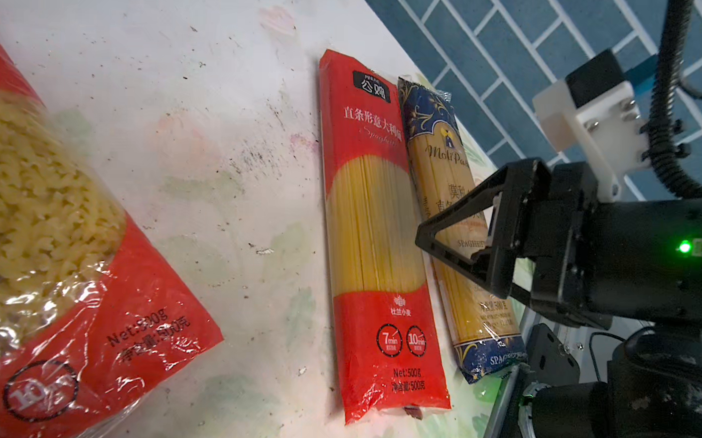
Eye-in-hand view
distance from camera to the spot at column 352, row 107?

30.4cm.

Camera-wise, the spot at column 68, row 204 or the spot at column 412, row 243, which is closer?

The spot at column 68, row 204.

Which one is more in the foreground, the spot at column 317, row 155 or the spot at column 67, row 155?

The spot at column 67, row 155.

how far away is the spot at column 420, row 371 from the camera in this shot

22.2cm.

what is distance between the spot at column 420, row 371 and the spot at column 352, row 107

21.0cm.

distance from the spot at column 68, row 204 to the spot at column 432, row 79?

47.1cm.

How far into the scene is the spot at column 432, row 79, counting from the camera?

51.9cm.

